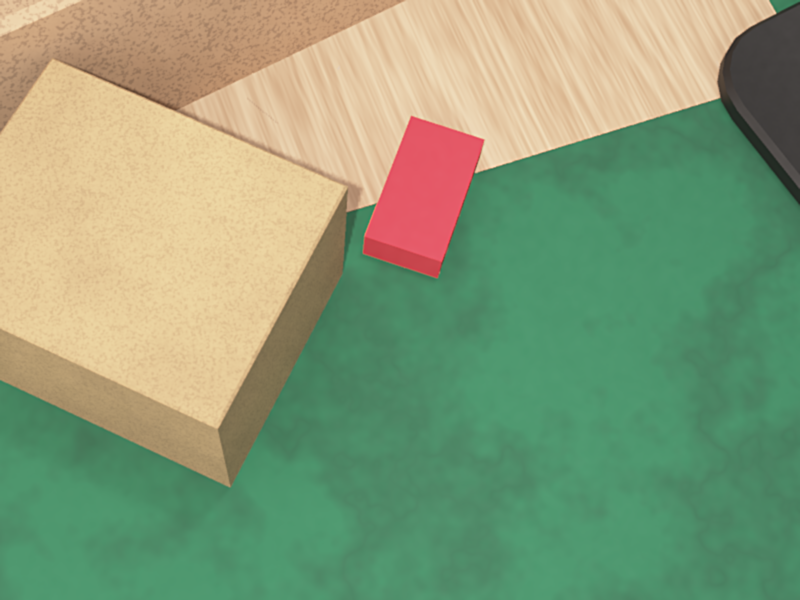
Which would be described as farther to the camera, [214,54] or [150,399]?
[214,54]

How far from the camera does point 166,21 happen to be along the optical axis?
37.5cm

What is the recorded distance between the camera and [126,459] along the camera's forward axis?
37.2 cm

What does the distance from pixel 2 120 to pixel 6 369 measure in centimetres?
7.5

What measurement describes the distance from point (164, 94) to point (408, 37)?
0.09m

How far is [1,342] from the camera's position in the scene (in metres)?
0.34

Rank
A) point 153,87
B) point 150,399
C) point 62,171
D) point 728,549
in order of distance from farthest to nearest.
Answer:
point 153,87
point 728,549
point 62,171
point 150,399

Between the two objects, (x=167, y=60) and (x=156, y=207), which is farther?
(x=167, y=60)

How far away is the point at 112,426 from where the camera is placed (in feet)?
1.21

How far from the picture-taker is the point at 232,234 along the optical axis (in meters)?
0.34

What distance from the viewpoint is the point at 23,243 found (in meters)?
0.33

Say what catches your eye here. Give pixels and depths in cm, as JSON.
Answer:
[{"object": "block", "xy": [423, 196], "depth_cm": 39.9}]

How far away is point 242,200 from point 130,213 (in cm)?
3.0

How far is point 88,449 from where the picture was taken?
0.37m

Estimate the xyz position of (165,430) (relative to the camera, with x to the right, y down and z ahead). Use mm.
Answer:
(-65, 36, 342)

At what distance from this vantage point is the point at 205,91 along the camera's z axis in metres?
0.42

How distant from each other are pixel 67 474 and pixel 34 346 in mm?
61

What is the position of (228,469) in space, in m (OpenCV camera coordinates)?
(-0.049, 0.049, 0.354)
